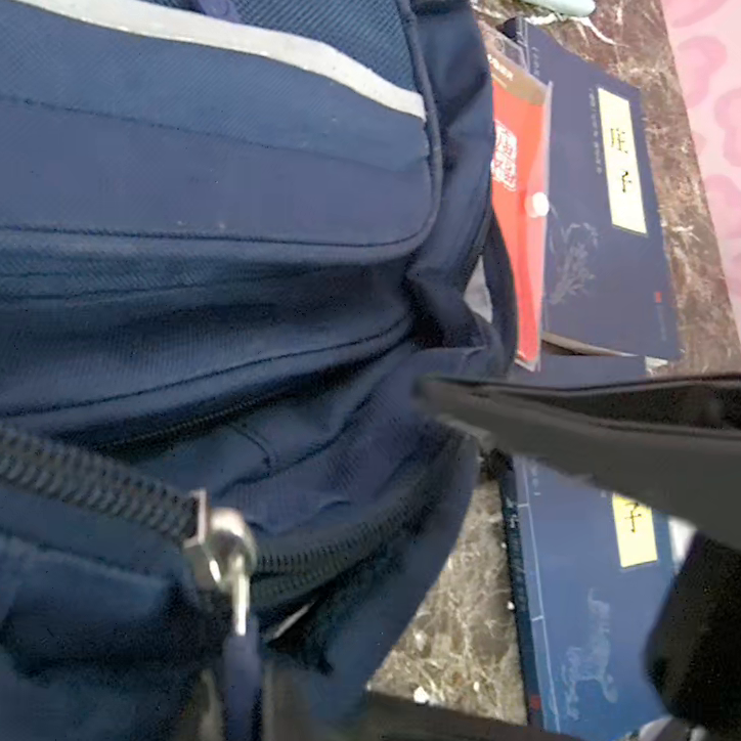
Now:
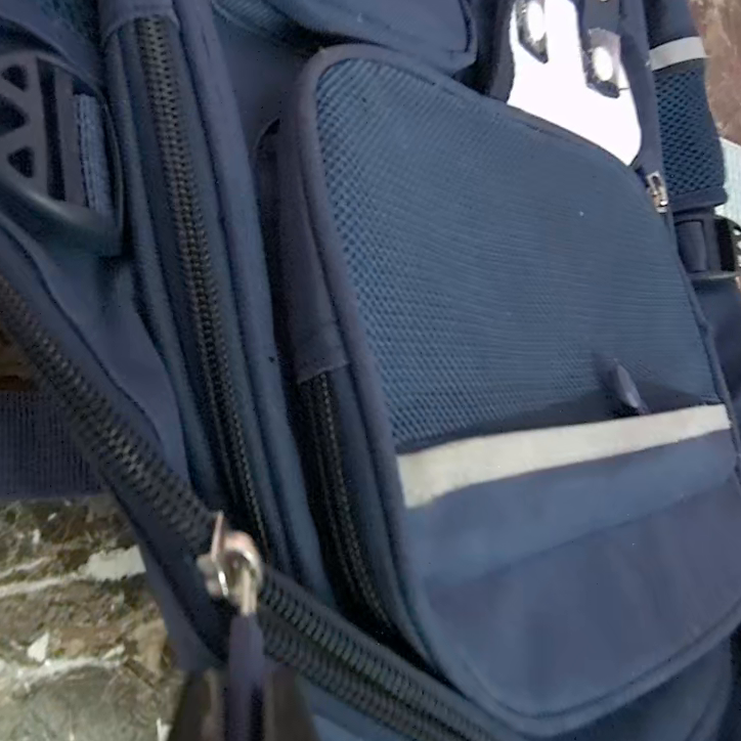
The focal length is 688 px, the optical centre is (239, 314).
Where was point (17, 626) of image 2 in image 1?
out of view
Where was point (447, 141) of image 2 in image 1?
out of view
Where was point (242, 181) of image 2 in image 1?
out of view
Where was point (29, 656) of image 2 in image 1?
out of view
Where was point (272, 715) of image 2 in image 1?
on the gripper
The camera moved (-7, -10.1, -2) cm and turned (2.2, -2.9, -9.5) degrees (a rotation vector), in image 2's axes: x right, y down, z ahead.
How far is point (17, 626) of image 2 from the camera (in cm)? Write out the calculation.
In image 1: out of view, so can't triangulate
Depth ~ 18.2 cm
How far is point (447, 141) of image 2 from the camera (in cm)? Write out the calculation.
In image 1: out of view, so can't triangulate
Depth ~ 17.9 cm
